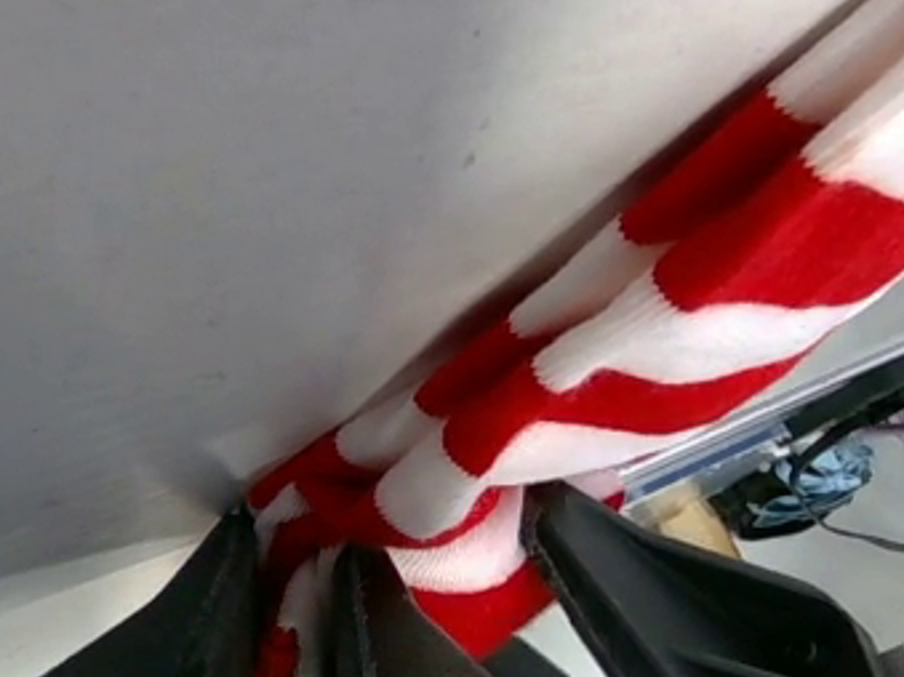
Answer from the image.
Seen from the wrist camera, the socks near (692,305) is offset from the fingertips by 3.8 cm right.
